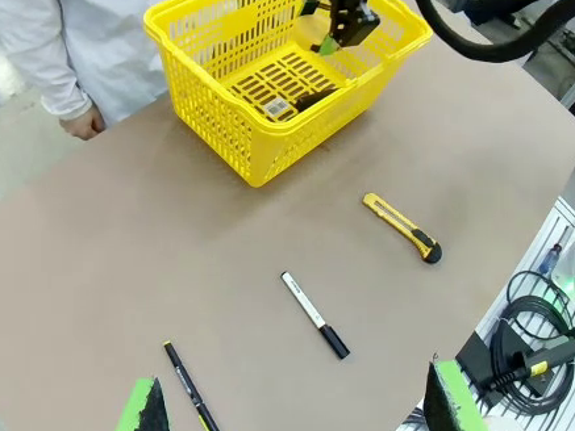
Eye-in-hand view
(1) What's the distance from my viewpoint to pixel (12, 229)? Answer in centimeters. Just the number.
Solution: 58.4
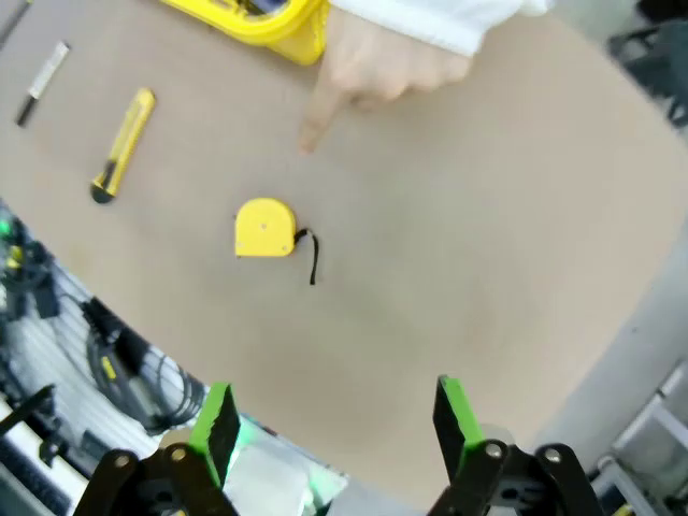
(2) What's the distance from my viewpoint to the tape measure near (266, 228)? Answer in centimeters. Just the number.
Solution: 33.5
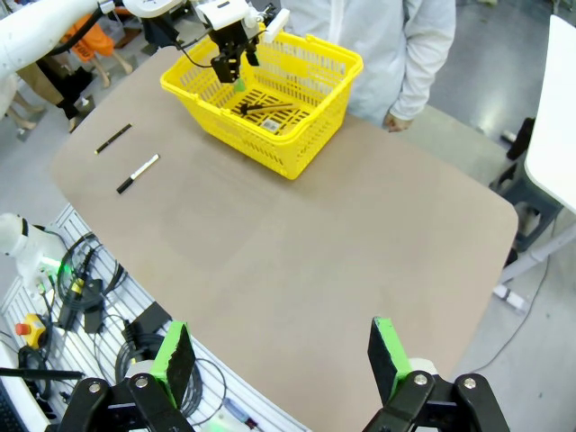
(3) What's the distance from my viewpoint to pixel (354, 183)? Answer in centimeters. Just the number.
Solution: 65.0
